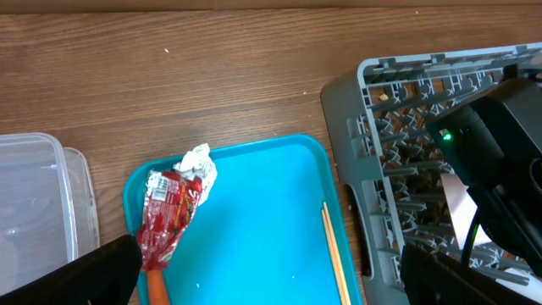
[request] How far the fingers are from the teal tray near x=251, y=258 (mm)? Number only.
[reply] 335
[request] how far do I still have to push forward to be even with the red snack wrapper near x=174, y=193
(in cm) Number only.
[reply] 22.8
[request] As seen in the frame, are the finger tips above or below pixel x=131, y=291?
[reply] Above.
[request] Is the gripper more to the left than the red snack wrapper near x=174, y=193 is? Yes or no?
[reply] No.
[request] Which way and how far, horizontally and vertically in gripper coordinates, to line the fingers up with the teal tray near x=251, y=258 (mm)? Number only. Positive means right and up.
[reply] (-31, -246)
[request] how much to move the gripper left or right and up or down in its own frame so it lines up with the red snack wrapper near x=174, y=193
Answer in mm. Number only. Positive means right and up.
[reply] (-128, -133)
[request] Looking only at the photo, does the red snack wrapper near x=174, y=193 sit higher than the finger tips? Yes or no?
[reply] Yes.
